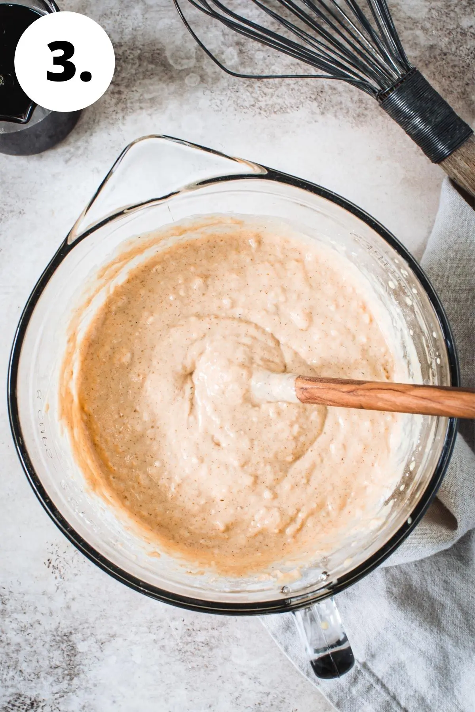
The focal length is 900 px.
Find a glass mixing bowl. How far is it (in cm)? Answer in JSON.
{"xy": [42, 345], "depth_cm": 45.0}
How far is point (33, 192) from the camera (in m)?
0.506
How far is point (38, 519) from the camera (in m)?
0.507
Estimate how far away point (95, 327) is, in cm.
47.6
